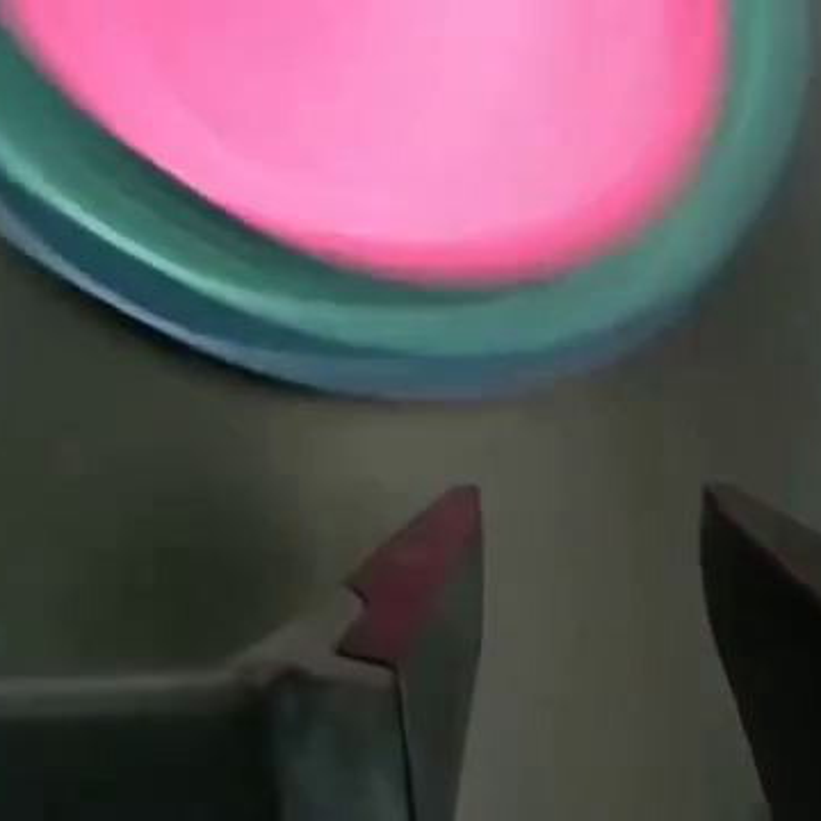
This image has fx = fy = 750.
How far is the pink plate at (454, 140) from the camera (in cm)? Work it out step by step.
Real size ≈ 15.0 cm
Edges: (126, 143), (705, 143)
Size in pixels = 705 − 126 = 579 px
Distance from the camera = focal length × real size ÷ size in pixels = 750 × 15.0 ÷ 579 = 19.4 cm
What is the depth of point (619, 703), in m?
0.220
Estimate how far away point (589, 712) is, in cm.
21.6
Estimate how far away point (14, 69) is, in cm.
16.3
